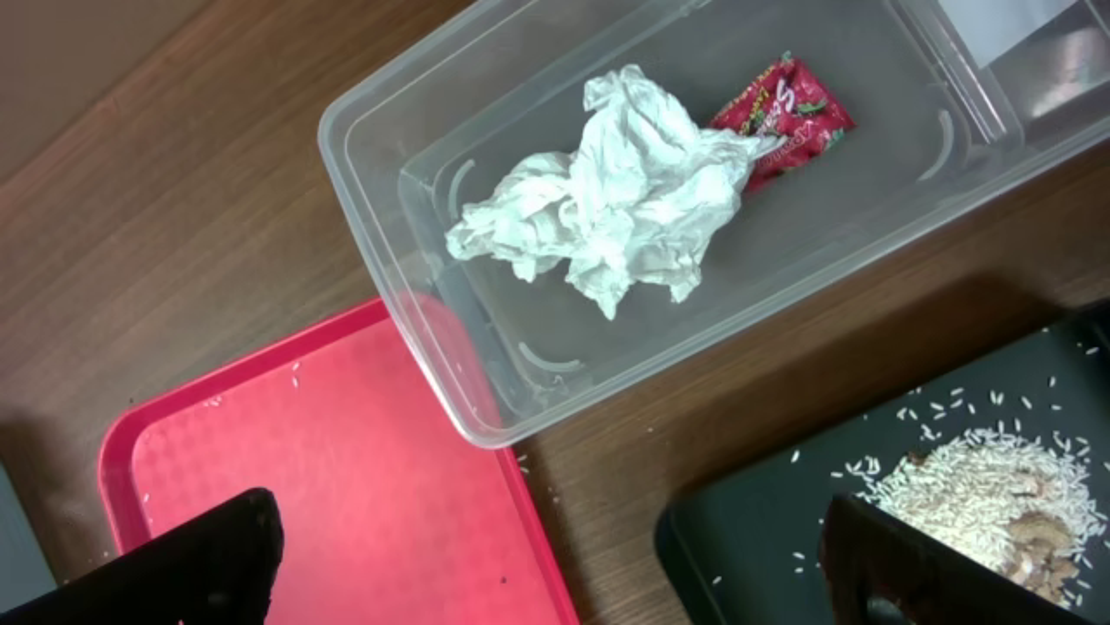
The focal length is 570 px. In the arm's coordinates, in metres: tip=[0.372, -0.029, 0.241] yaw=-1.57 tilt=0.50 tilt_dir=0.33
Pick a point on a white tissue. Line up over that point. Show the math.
White tissue: at (618, 207)
Where the gripper would land: (615, 401)
Error right in the picture ≈ -0.001 m
Error up in the picture ≈ 0.100 m
Picture right, in the arm's axes = (cos(yaw), sin(yaw)) = (cos(-1.57), sin(-1.57)) = (0.001, -1.000)
Picture up, in the arm's axes = (-sin(yaw), cos(yaw)) = (1.000, 0.001)
Move = error right × picture right + error up × picture up = -0.001 × (0.001, -1.000) + 0.100 × (1.000, 0.001) = (0.100, 0.001) m
New position = tip + move = (0.372, -0.029) + (0.100, 0.001) = (0.472, -0.028) m
Distance to move = √(0.100² + 0.001²) = 0.100 m
Already lined up (within 0.02 m)? 0.100 ≥ 0.02, so no
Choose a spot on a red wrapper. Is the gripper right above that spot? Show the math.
Red wrapper: at (784, 106)
Where the gripper would land: (615, 401)
Error right in the picture ≈ 0.089 m
Error up in the picture ≈ 0.157 m
Picture right, in the arm's axes = (cos(yaw), sin(yaw)) = (cos(-1.57), sin(-1.57)) = (0.001, -1.000)
Picture up, in the arm's axes = (-sin(yaw), cos(yaw)) = (1.000, 0.001)
Move = error right × picture right + error up × picture up = 0.089 × (0.001, -1.000) + 0.157 × (1.000, 0.001) = (0.157, -0.089) m
New position = tip + move = (0.372, -0.029) + (0.157, -0.089) = (0.529, -0.118) m
Distance to move = √(0.157² + (-0.089)²) = 0.180 m
Lined up (within 0.02 m)? 0.180 ≥ 0.02, so no
